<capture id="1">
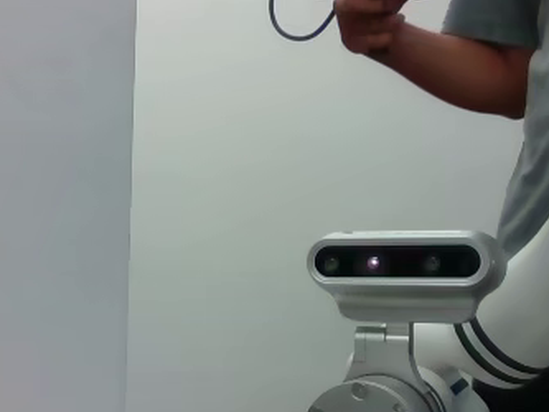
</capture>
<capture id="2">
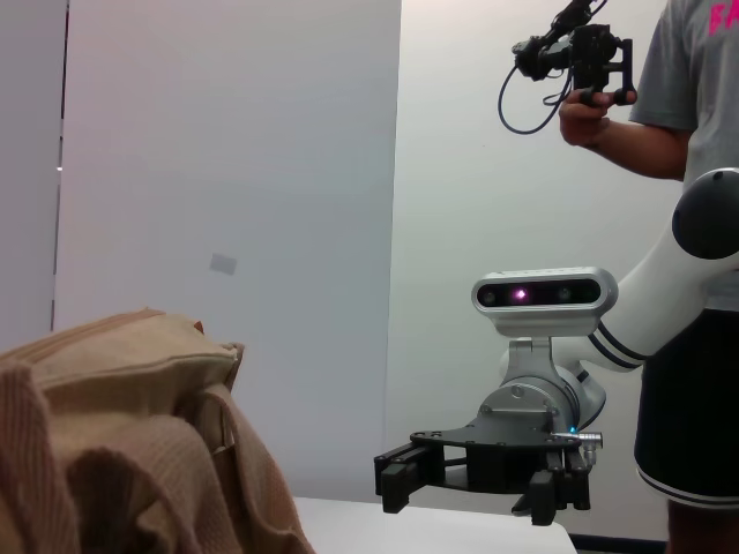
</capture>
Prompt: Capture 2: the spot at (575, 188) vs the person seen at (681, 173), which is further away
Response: the spot at (575, 188)

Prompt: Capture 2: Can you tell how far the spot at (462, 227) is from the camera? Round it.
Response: 8 feet

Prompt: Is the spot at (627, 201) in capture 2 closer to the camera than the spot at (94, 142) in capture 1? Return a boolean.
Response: false

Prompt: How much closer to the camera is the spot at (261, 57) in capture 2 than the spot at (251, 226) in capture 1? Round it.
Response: 5 feet

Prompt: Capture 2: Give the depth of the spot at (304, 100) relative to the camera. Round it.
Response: 3 feet

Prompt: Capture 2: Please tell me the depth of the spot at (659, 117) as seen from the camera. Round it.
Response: 4 feet

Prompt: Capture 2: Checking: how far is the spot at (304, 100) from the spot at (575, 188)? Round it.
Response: 5 feet

